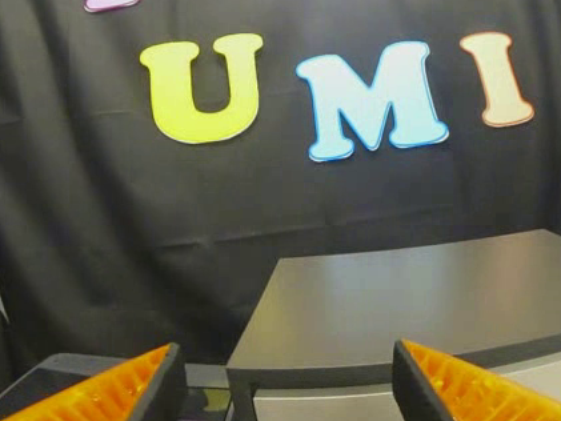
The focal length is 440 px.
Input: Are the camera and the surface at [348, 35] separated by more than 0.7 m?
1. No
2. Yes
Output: 2. Yes
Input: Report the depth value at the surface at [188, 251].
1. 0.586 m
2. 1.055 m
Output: 2. 1.055 m
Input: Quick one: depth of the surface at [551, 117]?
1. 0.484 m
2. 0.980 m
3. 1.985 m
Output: 2. 0.980 m
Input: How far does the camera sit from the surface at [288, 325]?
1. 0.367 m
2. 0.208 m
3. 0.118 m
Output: 1. 0.367 m
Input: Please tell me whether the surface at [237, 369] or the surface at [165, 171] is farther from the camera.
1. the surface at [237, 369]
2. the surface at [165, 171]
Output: 2. the surface at [165, 171]
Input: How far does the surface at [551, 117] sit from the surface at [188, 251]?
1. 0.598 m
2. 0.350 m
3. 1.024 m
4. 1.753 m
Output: 3. 1.024 m
